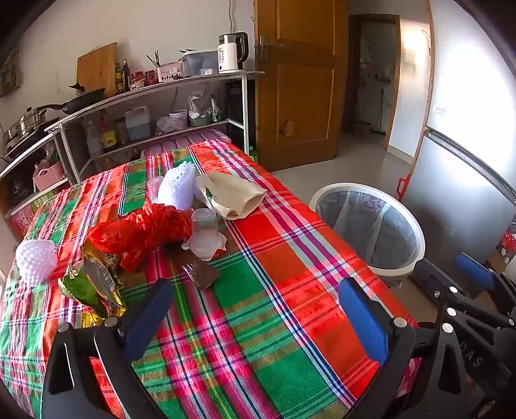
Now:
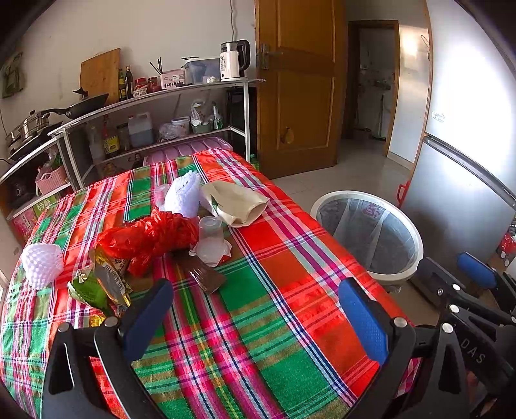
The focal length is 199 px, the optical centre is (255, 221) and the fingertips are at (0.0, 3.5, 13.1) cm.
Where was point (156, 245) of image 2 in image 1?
[147, 239]
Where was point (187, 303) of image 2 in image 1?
[179, 299]
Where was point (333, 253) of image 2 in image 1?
[333, 247]
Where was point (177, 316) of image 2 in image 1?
[169, 313]
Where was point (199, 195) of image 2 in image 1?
[193, 187]
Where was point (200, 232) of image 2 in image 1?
[193, 225]
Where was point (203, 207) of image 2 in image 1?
[198, 199]
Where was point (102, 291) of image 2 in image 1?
[92, 287]
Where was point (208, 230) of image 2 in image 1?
[202, 223]
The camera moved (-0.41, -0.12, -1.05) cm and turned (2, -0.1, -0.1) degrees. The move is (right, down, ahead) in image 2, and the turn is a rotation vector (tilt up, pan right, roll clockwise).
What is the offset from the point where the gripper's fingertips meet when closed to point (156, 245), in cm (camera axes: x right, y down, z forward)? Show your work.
Same point in image 1: (147, 239)
Lens distortion: too large to triangulate
Depth by eye ~ 18.7 cm
Right of the camera ~ -10.2 cm
Down from the camera ~ 2.4 cm
From the fingertips = (right, down, depth) - fingertips = (-10.2, 2.4, 18.7) - (0.0, 3.5, 13.1) = (-10.2, -1.1, 5.6) cm
Is that point where the fingertips would close? no
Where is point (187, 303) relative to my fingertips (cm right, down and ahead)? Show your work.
Same point in image 1: (179, 299)
Lens distortion: too large to triangulate
Depth by eye ~ 17.6 cm
Right of the camera ~ -6.7 cm
Down from the camera ~ 8.0 cm
From the fingertips = (right, down, depth) - fingertips = (-6.7, 8.0, 17.6) - (0.0, 3.5, 13.1) = (-6.7, 4.5, 4.5) cm
Is that point where the fingertips would close? no
